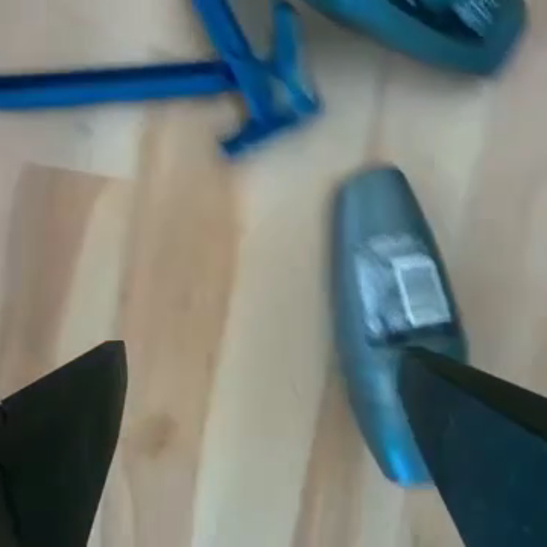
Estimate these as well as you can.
The tube near (x=391, y=321), as compared with the blue razor near (x=172, y=82), is found further to the right in the image.
Toward the tube near (x=391, y=321), the blue razor near (x=172, y=82) must move in the image in this vertical direction: down.
